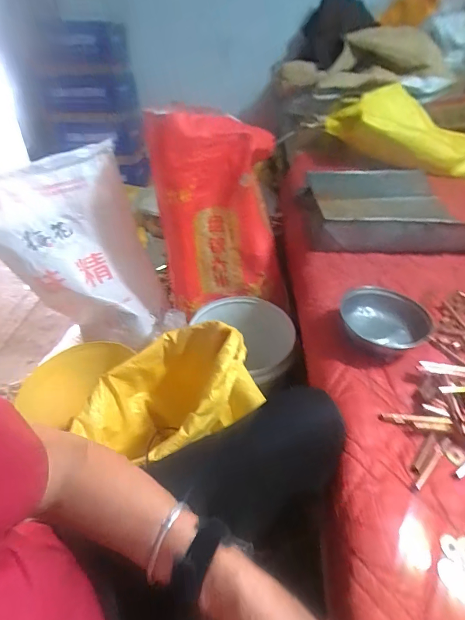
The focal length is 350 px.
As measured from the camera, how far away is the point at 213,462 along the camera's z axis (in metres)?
0.437

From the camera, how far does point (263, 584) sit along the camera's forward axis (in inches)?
10.90

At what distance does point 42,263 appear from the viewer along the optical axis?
902 mm

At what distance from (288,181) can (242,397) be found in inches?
42.48

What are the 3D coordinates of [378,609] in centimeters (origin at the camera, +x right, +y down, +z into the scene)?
(13.9, 28.5, 33.3)

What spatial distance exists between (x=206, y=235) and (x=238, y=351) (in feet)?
1.233

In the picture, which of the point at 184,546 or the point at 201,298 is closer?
the point at 184,546

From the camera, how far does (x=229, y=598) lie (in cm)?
27.4

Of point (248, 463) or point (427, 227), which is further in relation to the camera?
point (427, 227)

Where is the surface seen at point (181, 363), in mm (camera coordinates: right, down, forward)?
(-100, 106, 697)

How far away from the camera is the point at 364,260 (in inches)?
30.88

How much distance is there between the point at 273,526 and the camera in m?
0.415

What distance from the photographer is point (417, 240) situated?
0.760m

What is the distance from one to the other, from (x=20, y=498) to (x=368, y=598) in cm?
33.0

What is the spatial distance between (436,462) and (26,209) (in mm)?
991

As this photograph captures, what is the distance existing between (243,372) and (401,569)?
13.37 inches

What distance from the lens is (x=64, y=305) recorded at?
102.3 cm

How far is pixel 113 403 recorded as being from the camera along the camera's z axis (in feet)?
2.232

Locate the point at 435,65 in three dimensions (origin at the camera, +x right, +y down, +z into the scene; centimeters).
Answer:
(82.2, -99.2, 142.0)

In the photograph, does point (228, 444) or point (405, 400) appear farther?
point (405, 400)

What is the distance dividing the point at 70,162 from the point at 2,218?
0.734 feet

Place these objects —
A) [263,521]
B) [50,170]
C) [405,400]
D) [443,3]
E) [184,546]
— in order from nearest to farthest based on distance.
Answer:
[184,546]
[263,521]
[405,400]
[50,170]
[443,3]

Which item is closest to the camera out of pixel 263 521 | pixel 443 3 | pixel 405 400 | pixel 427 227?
pixel 263 521
